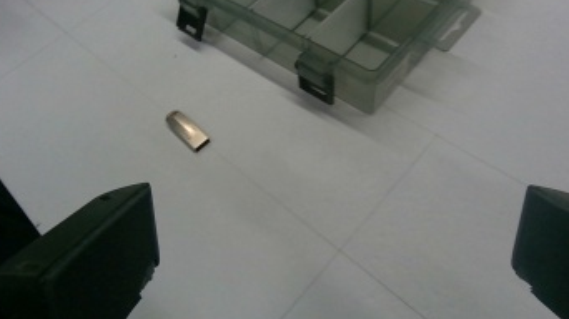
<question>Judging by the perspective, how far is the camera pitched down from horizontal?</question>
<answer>58 deg</answer>
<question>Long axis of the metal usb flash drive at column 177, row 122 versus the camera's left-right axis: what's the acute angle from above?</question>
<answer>47 deg</answer>
